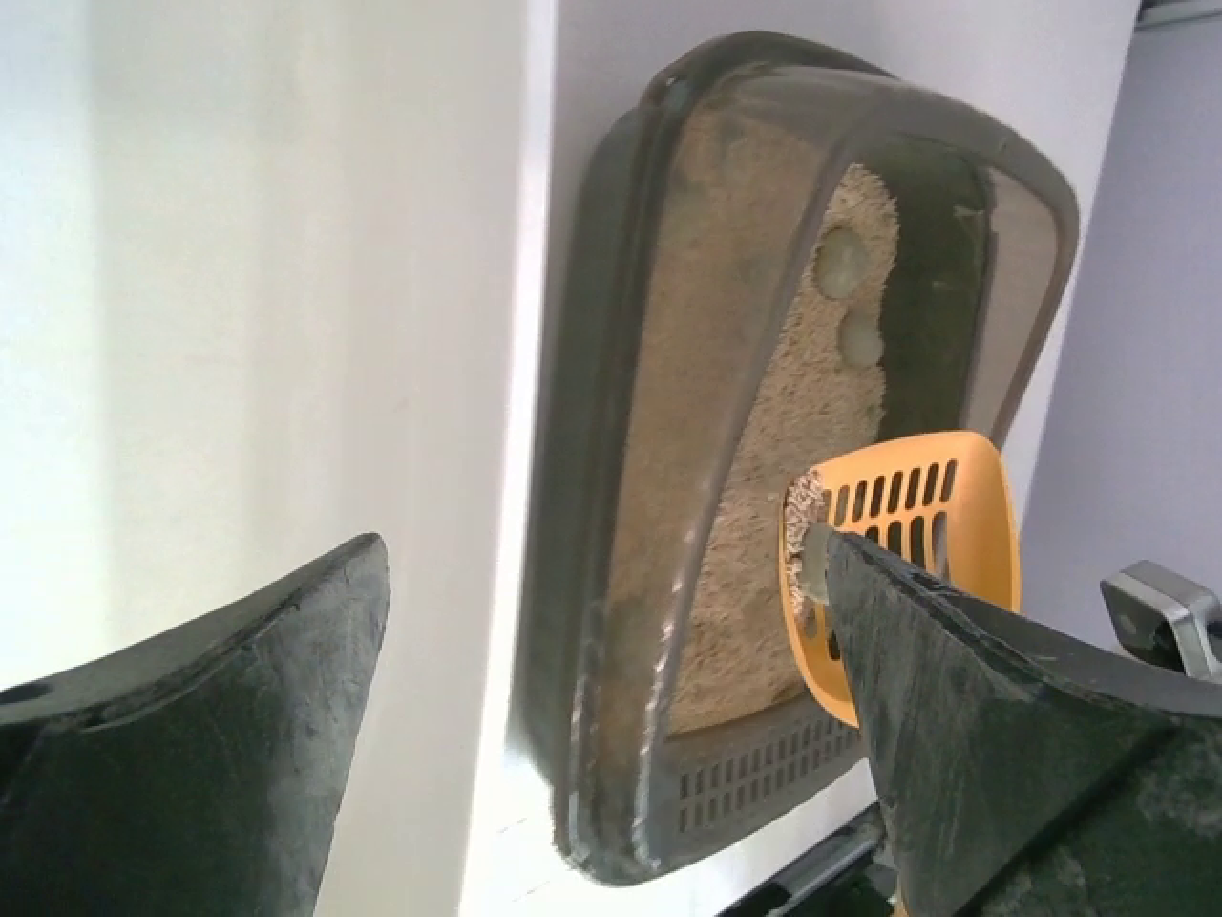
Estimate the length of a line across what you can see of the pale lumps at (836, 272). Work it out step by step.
True size ≈ 3.7 cm
Endpoints: (826, 297), (854, 232)
Size in pixels = √((854 − 826)² + (297 − 232)²) = 71 px
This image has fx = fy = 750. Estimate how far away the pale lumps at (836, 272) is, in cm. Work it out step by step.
Depth = focal length × true size / size in pixels = 750 × 3.7 / 71 = 39.1 cm
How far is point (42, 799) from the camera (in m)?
0.062
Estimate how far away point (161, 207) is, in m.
0.205
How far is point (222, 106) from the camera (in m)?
0.209
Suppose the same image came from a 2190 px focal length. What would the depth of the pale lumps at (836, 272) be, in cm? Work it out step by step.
Depth = focal length × true size / size in pixels = 2190 × 3.7 / 71 = 114.1 cm
